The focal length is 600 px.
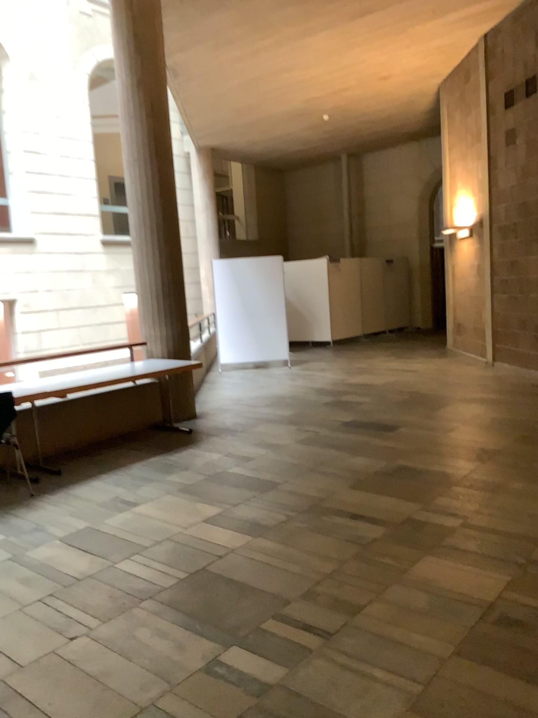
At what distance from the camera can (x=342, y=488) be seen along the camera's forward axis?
13.8 ft

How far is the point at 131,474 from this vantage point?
15.8 feet

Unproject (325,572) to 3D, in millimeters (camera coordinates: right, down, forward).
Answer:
(275, 1076, 3000)

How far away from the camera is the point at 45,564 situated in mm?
3314

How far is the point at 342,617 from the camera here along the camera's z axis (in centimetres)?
259

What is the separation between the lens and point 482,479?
4152mm

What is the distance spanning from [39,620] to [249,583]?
98cm

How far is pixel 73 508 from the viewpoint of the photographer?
4129mm

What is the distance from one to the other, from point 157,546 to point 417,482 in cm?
186

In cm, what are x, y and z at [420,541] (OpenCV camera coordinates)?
(82, 101, 328)

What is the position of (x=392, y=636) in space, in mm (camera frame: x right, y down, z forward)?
(494, 1130, 2426)

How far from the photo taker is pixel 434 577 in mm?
2863

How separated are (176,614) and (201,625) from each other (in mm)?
162

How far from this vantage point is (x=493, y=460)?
4.52 metres

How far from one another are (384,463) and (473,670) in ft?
8.22

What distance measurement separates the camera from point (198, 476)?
4.68 m
